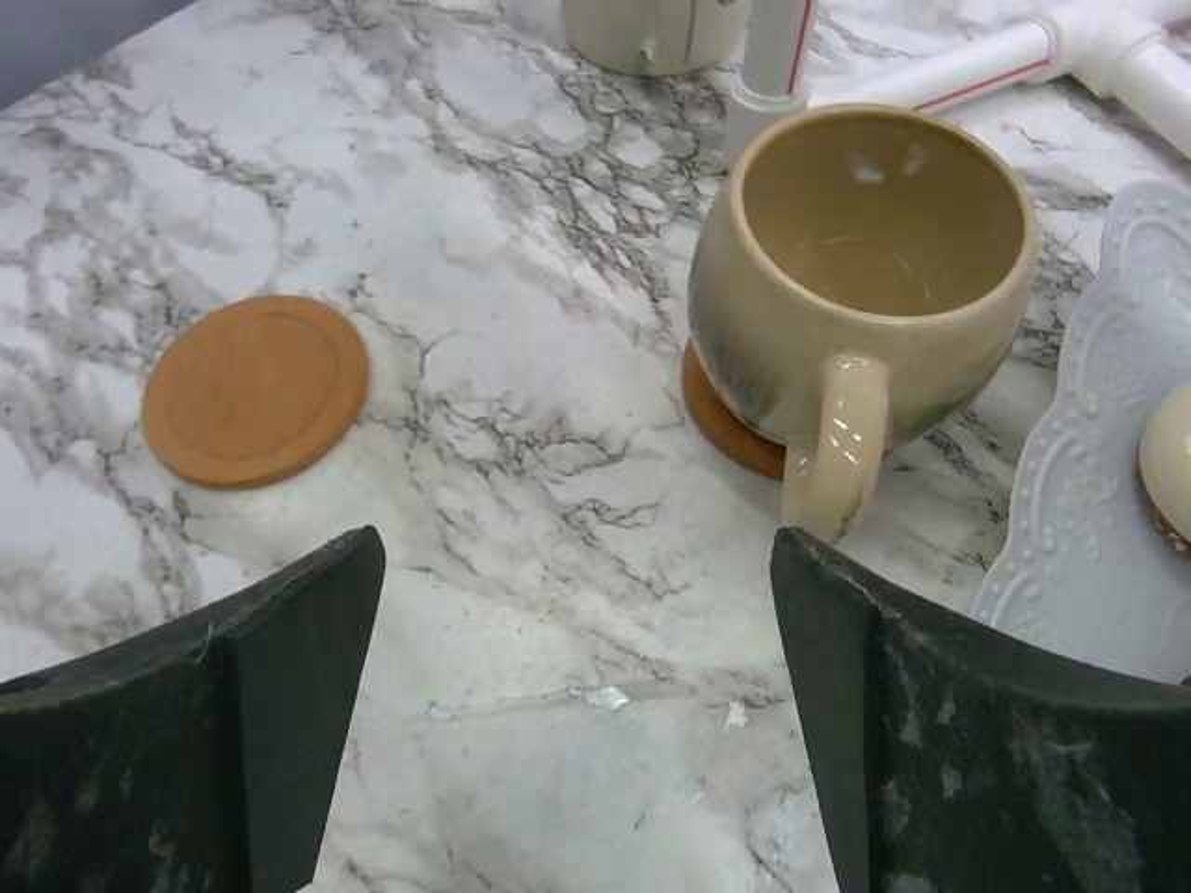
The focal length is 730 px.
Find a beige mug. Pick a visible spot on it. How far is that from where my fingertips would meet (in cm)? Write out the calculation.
Where the fingertips would meet: at (572, 547), depth: about 14.9 cm
Beige mug: at (866, 252), depth: about 25.1 cm
Ahead = object depth - fingertip depth = 25.1 - 14.9 = 10.2 cm
Right of the fingertips: about 9.7 cm
Down from the fingertips: about -8.8 cm
Total distance = sqrt(ahead^2 + right^2 + down^2) = sqrt(10.2^2 + 9.7^2 + (-8.8)^2) = 16.6 cm
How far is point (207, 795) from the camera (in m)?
0.09
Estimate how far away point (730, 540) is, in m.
0.26
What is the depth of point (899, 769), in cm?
8.6
